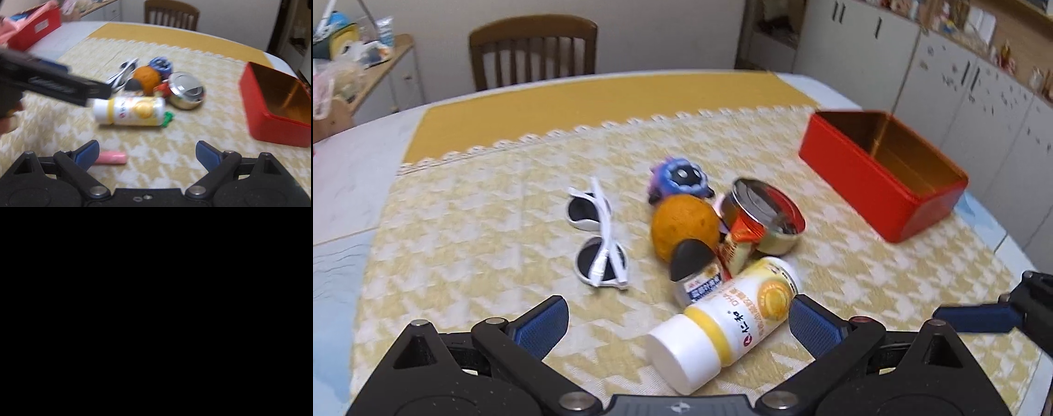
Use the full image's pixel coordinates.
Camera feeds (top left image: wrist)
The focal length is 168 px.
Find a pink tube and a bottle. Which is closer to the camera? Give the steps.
Pink tube: at (111, 157), depth ≈ 21.3 cm
Bottle: at (129, 111), depth ≈ 24.3 cm
Compare the depths: 21.3 < 24.3
Answer: pink tube
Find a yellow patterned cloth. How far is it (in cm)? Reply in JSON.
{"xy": [174, 163], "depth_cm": 22.5}
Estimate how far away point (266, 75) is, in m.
0.341
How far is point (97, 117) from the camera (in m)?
0.245
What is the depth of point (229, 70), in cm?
41.4
